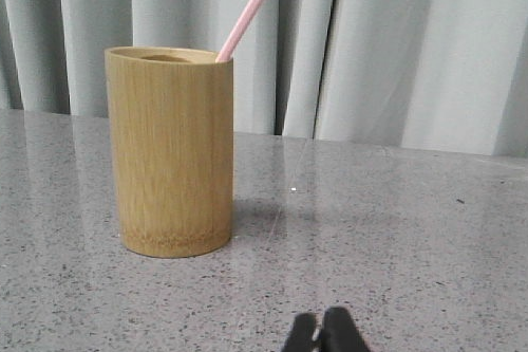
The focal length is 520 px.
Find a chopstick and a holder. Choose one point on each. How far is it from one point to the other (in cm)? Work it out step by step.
Chopstick: at (250, 14), depth ≈ 32.5 cm
Holder: at (171, 151), depth ≈ 31.9 cm
Difference across the image ≈ 9.8 cm
Depth difference = 32.5 − 31.9 = 0.6 cm
Total distance = √(difference across the image² + depth difference²) = √(9.8² + 0.6²) = 9.8 cm
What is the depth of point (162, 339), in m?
0.268
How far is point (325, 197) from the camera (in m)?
0.483
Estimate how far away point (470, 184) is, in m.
0.557
